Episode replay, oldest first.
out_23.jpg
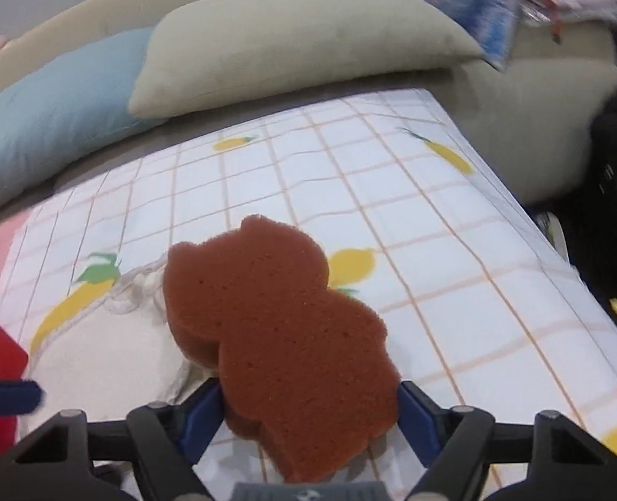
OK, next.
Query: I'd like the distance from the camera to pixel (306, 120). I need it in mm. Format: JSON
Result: {"value_mm": 411}
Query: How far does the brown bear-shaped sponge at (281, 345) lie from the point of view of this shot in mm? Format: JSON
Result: {"value_mm": 127}
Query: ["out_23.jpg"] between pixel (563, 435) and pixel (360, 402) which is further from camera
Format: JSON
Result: {"value": "pixel (360, 402)"}
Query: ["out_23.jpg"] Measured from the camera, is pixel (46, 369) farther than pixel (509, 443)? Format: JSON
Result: {"value": true}
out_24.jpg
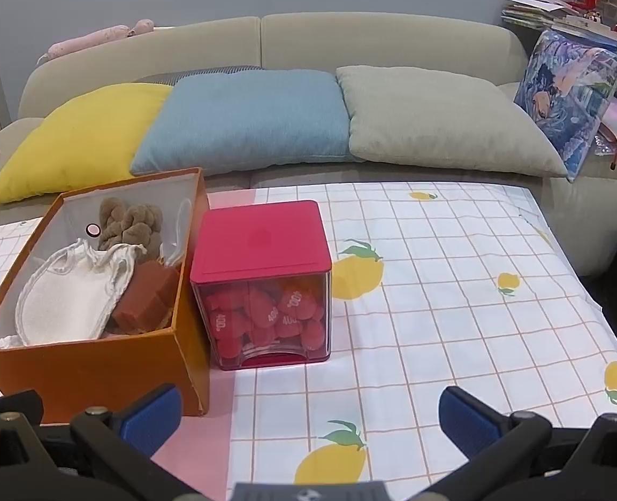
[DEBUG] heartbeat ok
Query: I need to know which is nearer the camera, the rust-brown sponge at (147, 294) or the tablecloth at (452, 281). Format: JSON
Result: {"value": "rust-brown sponge"}
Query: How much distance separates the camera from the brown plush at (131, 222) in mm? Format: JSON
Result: {"value_mm": 450}
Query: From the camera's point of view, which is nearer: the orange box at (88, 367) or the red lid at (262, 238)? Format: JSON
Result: {"value": "orange box"}
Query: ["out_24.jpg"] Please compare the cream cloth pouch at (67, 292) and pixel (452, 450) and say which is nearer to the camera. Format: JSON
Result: {"value": "pixel (452, 450)"}
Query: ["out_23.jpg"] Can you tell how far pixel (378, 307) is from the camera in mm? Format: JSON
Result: {"value_mm": 215}
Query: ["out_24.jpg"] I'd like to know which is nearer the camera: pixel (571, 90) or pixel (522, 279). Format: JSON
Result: {"value": "pixel (522, 279)"}
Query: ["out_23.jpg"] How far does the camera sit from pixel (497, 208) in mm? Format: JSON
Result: {"value_mm": 271}
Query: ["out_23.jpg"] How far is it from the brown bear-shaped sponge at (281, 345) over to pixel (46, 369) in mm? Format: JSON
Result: {"value_mm": 199}
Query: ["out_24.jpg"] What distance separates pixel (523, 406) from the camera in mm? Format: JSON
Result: {"value_mm": 327}
